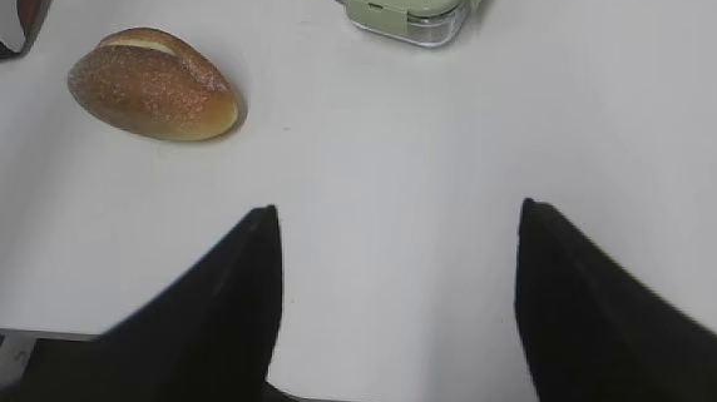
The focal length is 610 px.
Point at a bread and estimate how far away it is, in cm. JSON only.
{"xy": [143, 80], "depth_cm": 37.7}
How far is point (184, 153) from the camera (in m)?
0.410
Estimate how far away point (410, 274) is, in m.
0.352
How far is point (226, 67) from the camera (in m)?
0.450
